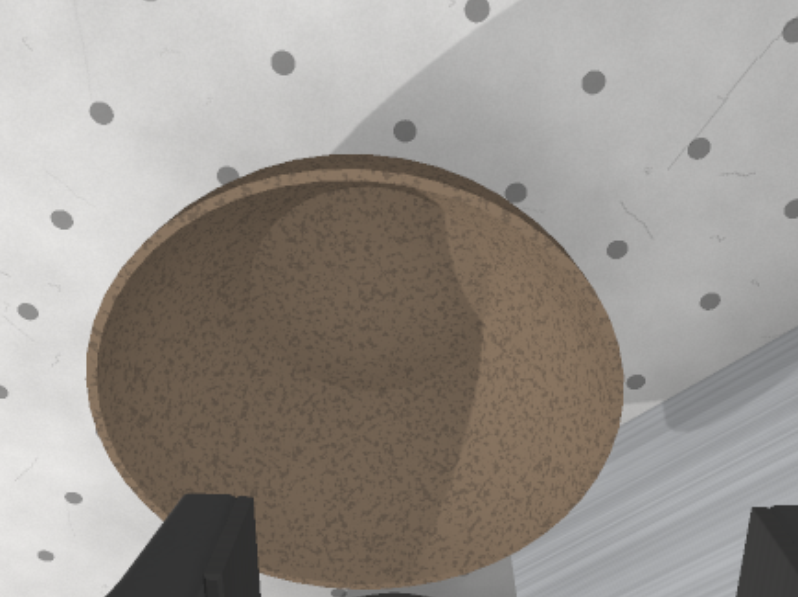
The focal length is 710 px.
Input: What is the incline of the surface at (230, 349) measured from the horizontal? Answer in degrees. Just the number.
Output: 57
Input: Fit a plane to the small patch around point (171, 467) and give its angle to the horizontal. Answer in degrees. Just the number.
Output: 76
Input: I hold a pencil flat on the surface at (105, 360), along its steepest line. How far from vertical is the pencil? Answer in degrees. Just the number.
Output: 8
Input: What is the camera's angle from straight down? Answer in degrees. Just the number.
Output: 32
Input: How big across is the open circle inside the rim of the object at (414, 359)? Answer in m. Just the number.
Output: 0.123
